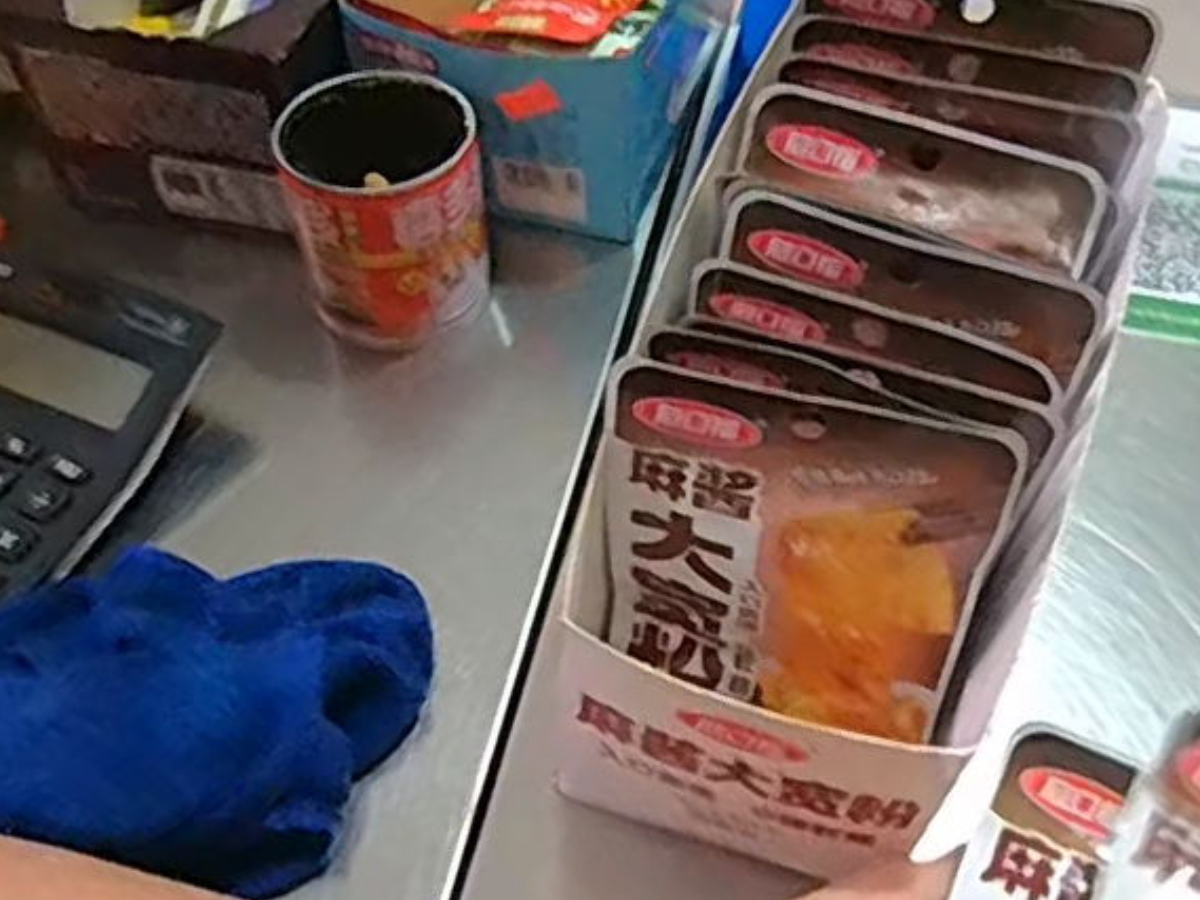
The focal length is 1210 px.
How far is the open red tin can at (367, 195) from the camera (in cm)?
41.8
